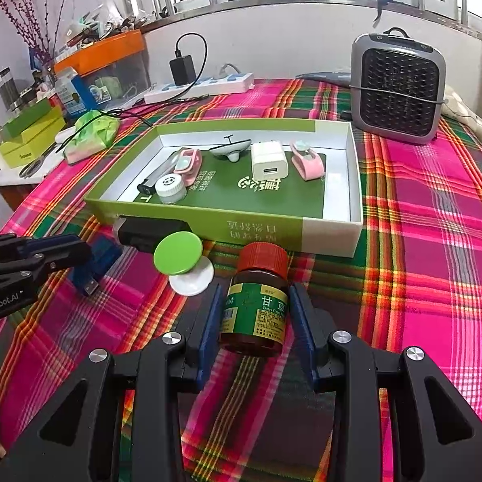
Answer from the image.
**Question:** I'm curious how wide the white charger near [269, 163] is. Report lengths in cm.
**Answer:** 3.1 centimetres

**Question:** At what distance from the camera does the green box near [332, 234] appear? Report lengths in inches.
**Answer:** 6.0 inches

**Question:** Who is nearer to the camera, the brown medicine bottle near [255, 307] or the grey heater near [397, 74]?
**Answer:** The brown medicine bottle

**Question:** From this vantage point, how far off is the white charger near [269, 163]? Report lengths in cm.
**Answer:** 21.8 centimetres

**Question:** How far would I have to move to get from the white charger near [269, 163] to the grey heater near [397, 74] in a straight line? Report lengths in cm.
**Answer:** 18.4 centimetres

